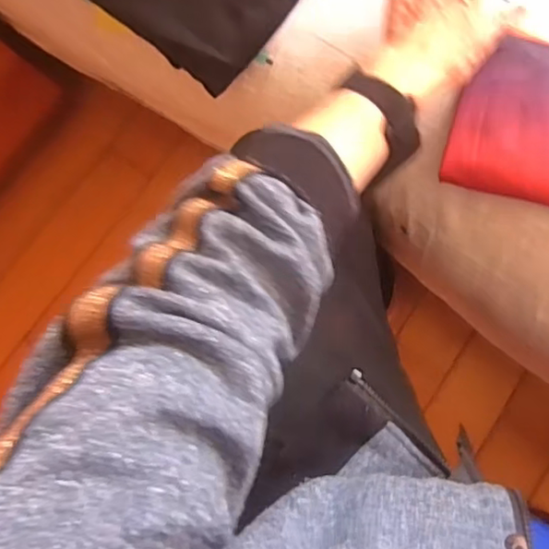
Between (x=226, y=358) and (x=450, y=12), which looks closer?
(x=226, y=358)

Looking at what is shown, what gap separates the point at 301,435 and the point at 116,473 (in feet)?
0.809

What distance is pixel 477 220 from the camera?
50.9cm

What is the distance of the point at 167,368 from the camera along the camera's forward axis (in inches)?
10.31

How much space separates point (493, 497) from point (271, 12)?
1.385 ft

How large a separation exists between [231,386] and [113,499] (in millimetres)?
71

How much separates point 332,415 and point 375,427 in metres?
0.032

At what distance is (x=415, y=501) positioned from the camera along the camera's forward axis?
308mm

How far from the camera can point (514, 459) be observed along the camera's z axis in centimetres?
81.4

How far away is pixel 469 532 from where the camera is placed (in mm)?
287

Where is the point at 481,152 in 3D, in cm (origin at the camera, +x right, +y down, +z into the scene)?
(17.2, -10.1, 47.3)

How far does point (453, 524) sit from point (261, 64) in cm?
42.3

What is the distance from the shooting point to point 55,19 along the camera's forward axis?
68.7 centimetres

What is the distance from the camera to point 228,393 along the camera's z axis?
0.895 ft

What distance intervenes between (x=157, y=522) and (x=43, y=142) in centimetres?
85.8

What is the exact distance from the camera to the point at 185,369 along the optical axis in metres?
0.266

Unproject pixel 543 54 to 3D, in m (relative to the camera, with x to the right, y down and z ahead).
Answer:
(0.228, -0.186, 0.465)

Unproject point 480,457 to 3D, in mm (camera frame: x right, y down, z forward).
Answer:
(283, 243, 818)

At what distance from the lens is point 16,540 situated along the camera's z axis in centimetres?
19.8
